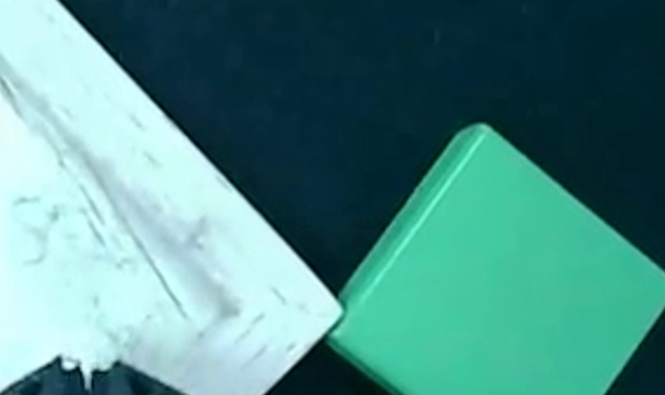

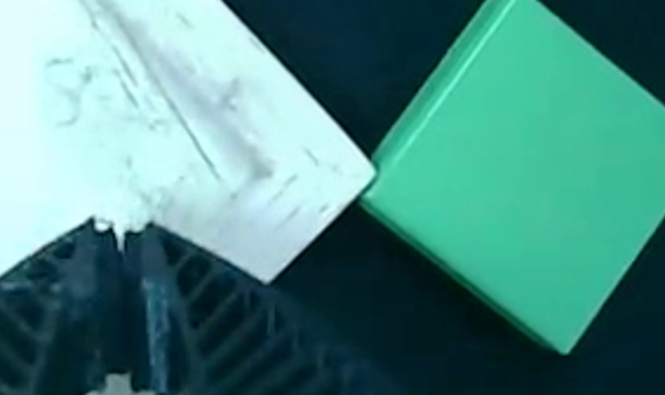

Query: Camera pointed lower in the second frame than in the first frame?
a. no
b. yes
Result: b
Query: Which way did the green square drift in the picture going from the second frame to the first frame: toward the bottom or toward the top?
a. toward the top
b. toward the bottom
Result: b
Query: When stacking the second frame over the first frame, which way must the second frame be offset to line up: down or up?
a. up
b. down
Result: b
